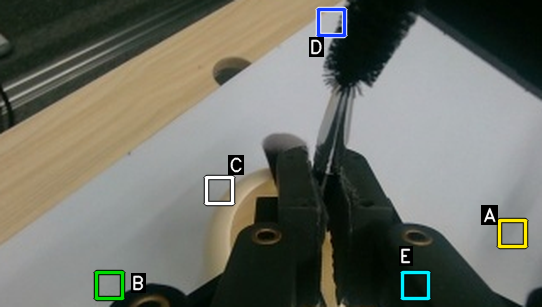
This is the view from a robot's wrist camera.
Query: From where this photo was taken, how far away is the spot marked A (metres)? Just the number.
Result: 0.34
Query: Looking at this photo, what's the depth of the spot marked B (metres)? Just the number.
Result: 0.26
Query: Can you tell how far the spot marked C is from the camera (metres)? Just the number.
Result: 0.31
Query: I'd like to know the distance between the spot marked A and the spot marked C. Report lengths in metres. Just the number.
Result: 0.28
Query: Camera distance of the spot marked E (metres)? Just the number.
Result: 0.06
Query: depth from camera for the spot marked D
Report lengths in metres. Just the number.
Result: 0.44
